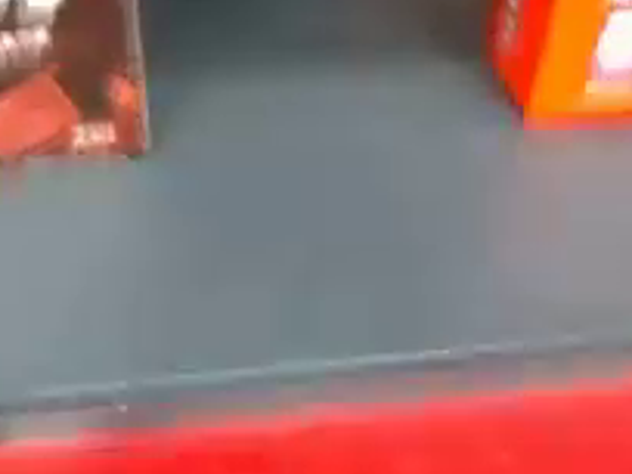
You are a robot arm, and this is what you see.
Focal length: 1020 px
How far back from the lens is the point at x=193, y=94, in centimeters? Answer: Maybe 30.3 centimeters.
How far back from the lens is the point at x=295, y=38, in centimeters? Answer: Maybe 32.5 centimeters.
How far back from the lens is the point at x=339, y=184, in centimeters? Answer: Maybe 27.4 centimeters.
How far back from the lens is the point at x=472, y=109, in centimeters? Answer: Maybe 29.9 centimeters.
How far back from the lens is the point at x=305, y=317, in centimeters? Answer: Maybe 23.7 centimeters.
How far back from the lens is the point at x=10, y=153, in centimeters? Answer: Maybe 27.5 centimeters.
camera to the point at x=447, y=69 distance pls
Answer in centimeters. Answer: Its depth is about 31.5 centimeters.
